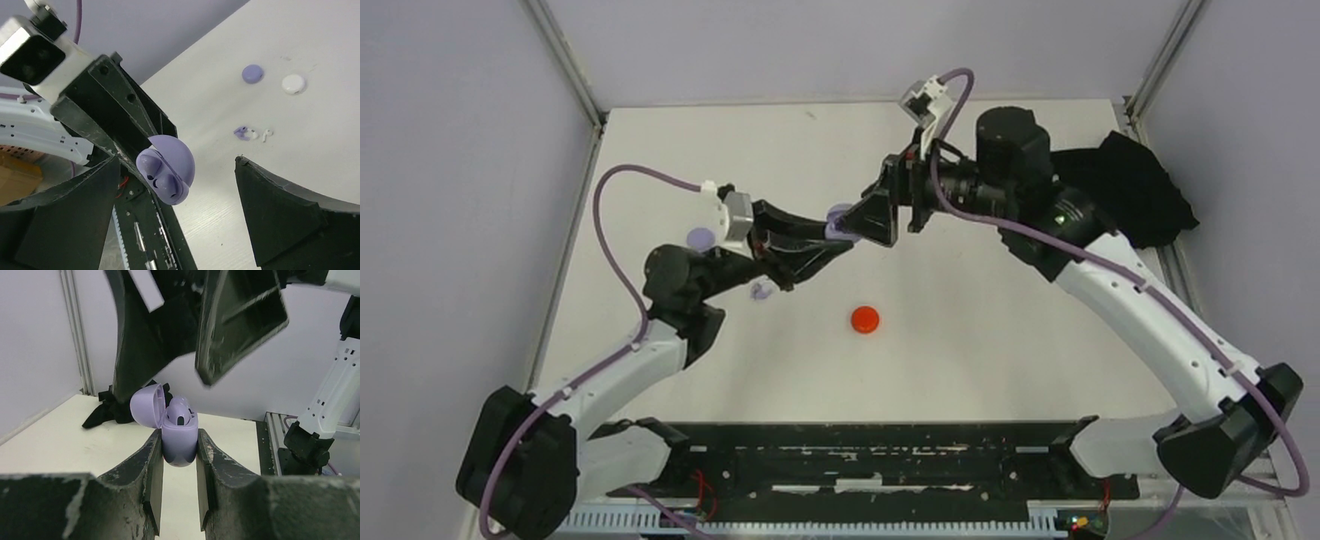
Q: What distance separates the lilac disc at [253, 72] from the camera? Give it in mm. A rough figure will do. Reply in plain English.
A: 548 millimeters, roughly.
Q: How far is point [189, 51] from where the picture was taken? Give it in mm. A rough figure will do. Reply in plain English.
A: About 710 millimeters.
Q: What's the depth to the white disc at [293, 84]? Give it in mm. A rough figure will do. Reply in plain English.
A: About 492 millimeters from the camera.
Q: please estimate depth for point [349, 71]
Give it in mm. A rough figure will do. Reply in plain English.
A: Maybe 462 millimeters.
